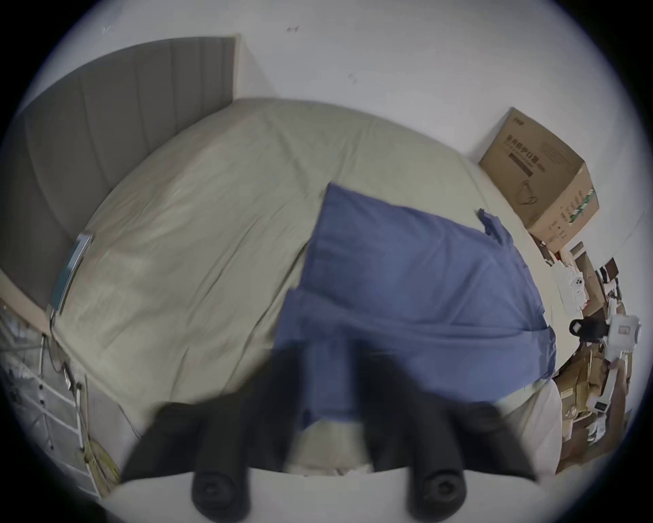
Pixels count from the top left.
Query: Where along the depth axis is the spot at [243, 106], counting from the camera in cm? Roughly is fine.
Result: 61
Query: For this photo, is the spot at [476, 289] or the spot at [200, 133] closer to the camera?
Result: spot at [476, 289]
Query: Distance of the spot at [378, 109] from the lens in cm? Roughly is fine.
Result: 78
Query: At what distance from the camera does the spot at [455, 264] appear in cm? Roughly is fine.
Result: 30
